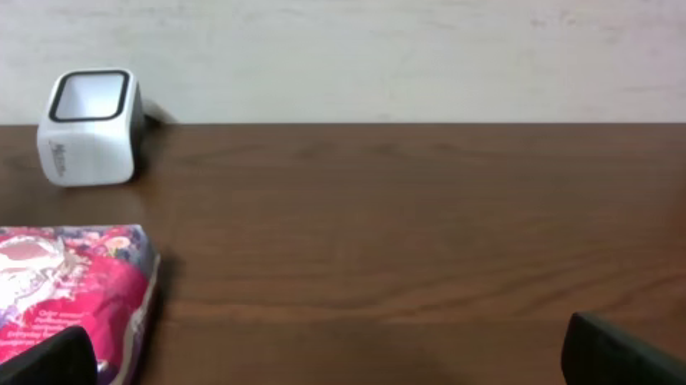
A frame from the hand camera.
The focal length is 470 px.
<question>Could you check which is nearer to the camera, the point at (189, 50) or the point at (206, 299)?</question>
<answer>point at (206, 299)</answer>
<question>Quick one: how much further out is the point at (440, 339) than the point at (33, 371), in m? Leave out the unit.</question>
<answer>0.236</answer>
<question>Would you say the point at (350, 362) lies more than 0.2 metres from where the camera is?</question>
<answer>yes</answer>
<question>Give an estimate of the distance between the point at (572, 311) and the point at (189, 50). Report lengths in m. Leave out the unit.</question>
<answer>0.485</answer>
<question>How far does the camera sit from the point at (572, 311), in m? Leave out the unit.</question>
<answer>0.336</answer>
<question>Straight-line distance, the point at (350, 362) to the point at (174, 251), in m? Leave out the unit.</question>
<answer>0.178</answer>
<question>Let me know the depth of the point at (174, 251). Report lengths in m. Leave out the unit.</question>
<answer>0.378</answer>
